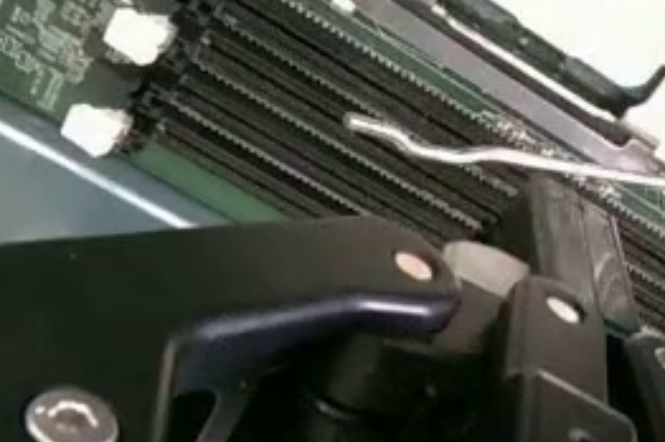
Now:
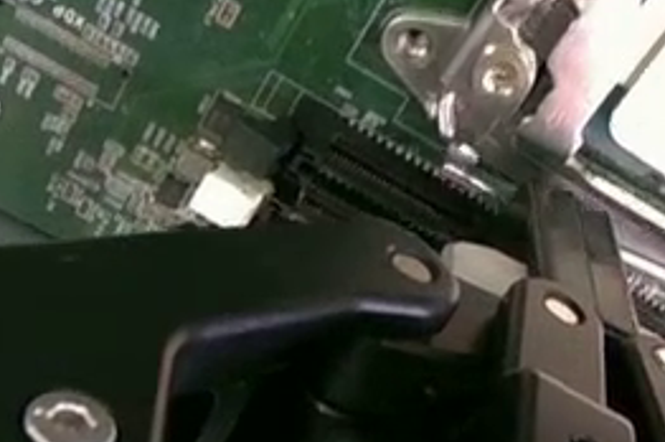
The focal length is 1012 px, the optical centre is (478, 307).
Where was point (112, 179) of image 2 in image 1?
[45, 32]
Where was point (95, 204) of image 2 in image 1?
[31, 57]
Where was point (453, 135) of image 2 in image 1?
out of view
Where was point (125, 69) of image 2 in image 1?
out of view
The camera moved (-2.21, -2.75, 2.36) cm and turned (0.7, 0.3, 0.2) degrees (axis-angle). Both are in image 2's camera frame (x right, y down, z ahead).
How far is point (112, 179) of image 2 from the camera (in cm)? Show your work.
Match in image 1: (45, 32)
Lens distortion: small
With the camera's turn undone = (45, 32) rotated by (-0.7, -0.3, -0.2) degrees = (39, 46)
Parallax in y = 46 − 179 = -133 px
Pixels from centre = 46 − 307 = -261 px
Depth = (focal length × move down − pixels from centre × move ahead) / parallax = (1012 × (-2.75) − (-261) × 2.36) / (-133) = (-2783 − (-615.96)) / (-133) = -2167.04 / (-133) = 16.3 cm
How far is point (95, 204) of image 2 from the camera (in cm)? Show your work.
Match in image 1: (31, 57)
Lens distortion: small
With the camera's turn undone = (31, 57) rotated by (-0.7, -0.3, -0.2) degrees = (25, 71)
Parallax in y = 71 − 204 = -133 px
Pixels from centre = 71 − 307 = -236 px
Depth = (focal length × move down − pixels from centre × move ahead) / parallax = (1012 × (-2.75) − (-236) × 2.36) / (-133) = (-2783 − (-556.96)) / (-133) = -2226.04 / (-133) = 16.7 cm
